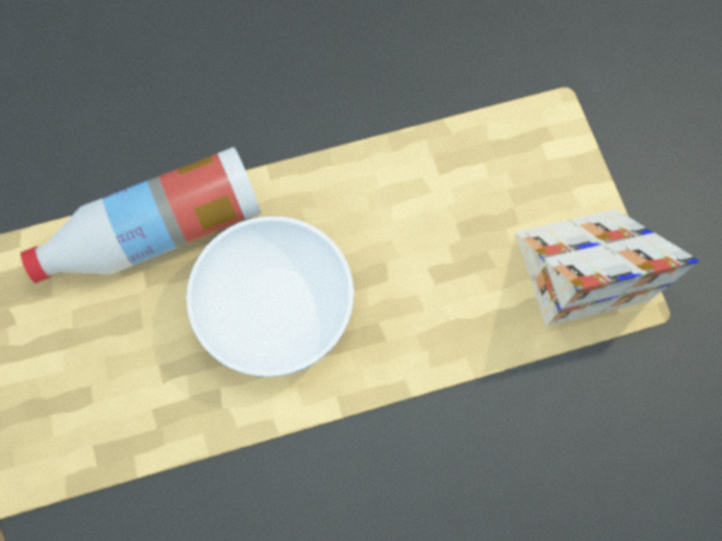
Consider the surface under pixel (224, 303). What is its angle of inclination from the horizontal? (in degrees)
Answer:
28°
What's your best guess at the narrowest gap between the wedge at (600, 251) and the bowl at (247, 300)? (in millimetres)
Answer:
159 millimeters
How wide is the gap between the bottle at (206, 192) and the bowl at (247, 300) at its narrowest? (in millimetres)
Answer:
8 millimeters
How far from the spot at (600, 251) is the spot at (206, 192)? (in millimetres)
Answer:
331 millimeters
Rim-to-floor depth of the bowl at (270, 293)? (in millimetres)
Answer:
39 millimeters
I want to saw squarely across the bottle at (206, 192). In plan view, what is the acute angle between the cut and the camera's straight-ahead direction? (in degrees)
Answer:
24°
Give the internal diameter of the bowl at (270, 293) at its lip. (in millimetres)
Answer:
132 millimeters
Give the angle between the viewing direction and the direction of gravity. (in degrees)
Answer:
19°
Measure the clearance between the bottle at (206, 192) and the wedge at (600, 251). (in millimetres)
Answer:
231 millimeters
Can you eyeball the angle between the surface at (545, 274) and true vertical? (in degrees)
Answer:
0°
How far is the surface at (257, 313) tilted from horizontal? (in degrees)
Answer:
0°
